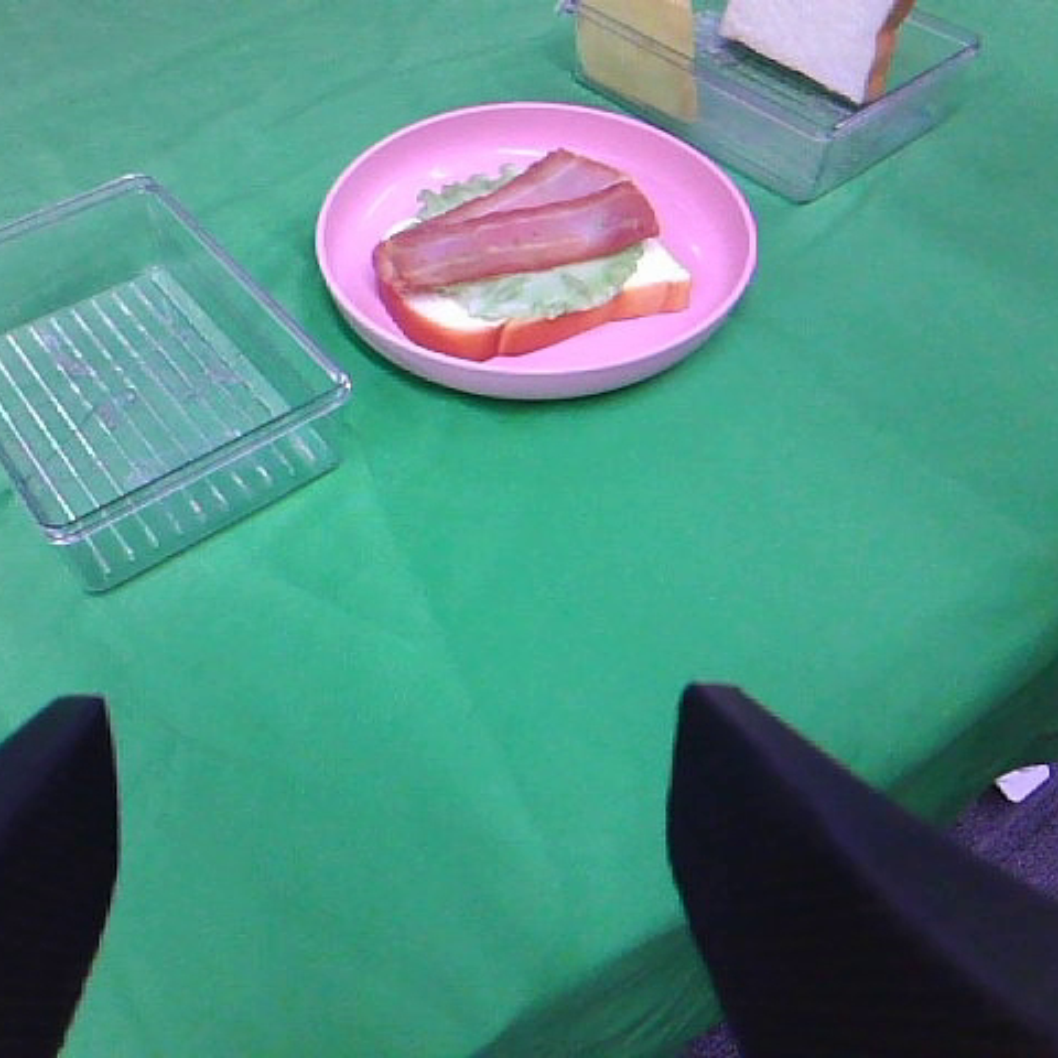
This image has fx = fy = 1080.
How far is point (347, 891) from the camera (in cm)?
35.5
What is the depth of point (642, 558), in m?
0.436
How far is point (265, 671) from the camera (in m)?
0.409
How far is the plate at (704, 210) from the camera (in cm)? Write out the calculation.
Physical size ≈ 20.6 cm
Edges: (316, 250), (754, 250)
Size in pixels = 754 - 316 = 438 px
Distance = focal length · physical size / size in pixels = 1080 · 20.6 / 438 = 50.8 cm
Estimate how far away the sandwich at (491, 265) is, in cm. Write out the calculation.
Physical size ≈ 13.8 cm
Edges: (380, 297), (655, 219)
Size in pixels = √((655 - 380)² + (297 - 219)²) = 286 px
Distance = focal length · physical size / size in pixels = 1080 · 13.8 / 286 = 52.1 cm
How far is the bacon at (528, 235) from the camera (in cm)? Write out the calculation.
Physical size ≈ 13.6 cm
Edges: (374, 268), (650, 210)
Size in pixels = √((650 - 374)² + (268 - 210)²) = 282 px
Distance = focal length · physical size / size in pixels = 1080 · 13.6 / 282 = 52.1 cm
